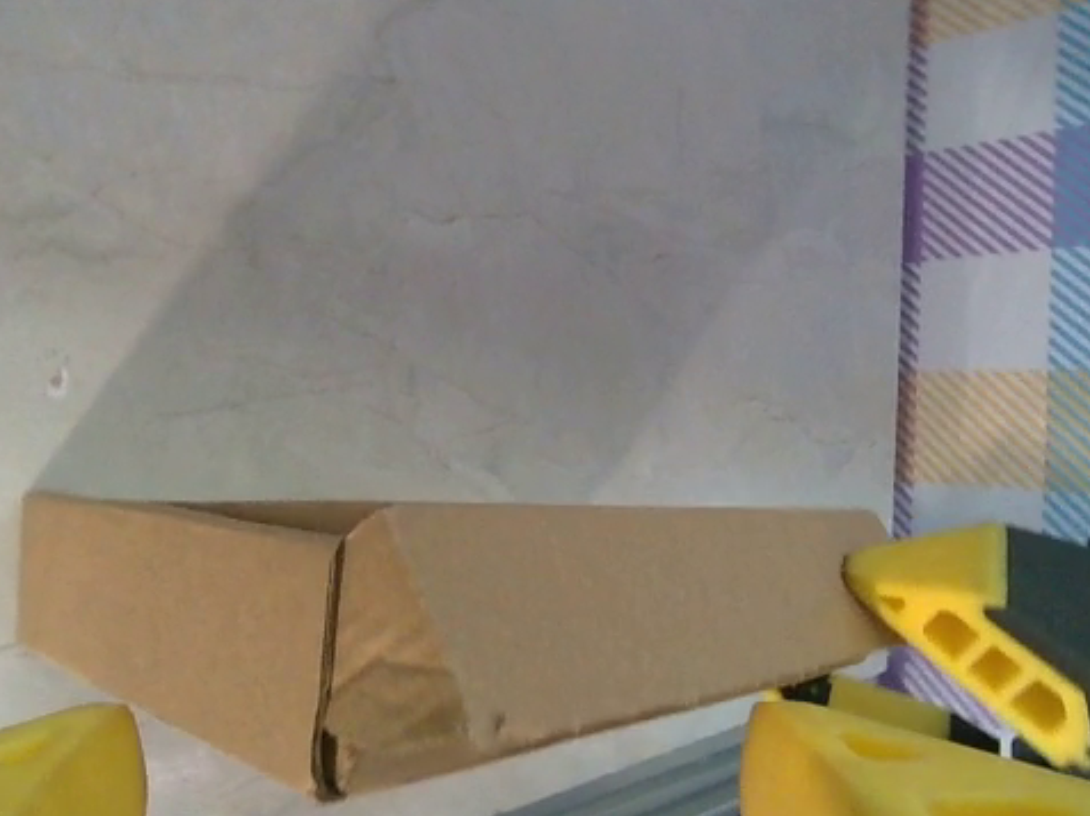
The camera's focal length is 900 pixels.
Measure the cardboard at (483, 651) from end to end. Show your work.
Real span ≈ 20.8 cm
Endpoints: (23, 642), (859, 660)
Span in pixels = √((859 - 23)² + (660 - 642)²) = 836 px
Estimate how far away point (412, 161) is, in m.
0.33
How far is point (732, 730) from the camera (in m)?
0.49
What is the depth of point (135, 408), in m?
0.26
